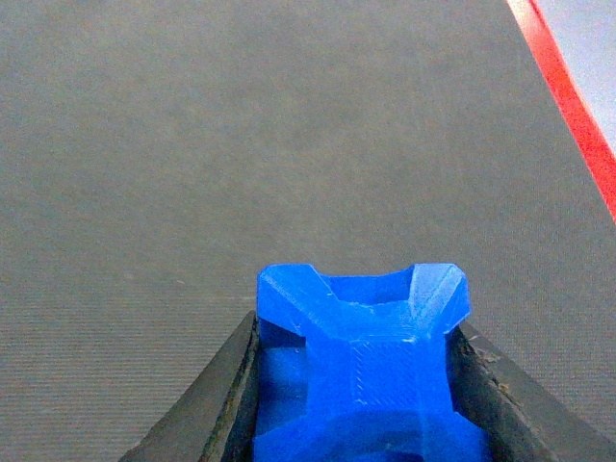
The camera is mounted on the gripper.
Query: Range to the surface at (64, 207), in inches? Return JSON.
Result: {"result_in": 12.1}
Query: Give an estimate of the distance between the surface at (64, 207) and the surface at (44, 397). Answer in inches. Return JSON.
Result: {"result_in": 5.9}
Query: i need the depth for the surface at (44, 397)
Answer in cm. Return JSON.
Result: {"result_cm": 23.0}
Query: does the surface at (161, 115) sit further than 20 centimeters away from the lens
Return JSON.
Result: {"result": true}
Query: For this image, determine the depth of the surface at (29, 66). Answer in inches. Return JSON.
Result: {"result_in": 16.3}
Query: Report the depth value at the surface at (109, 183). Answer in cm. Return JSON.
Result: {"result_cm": 32.2}
